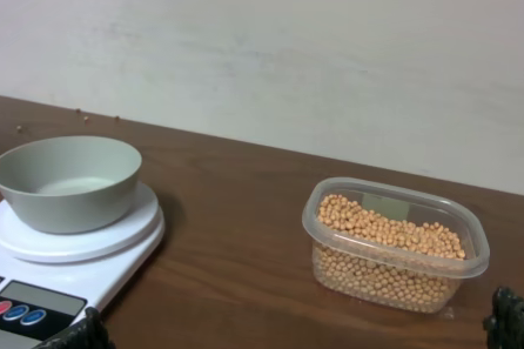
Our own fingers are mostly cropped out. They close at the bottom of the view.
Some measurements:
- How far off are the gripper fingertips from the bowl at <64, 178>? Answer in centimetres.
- 36.9 cm
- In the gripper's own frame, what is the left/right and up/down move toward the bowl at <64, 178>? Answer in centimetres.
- 22.7 cm to the left and 6.2 cm down
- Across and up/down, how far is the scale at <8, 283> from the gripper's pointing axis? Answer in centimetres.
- 21.8 cm to the left and 10.6 cm down
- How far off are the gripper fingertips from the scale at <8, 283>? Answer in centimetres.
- 29.4 cm
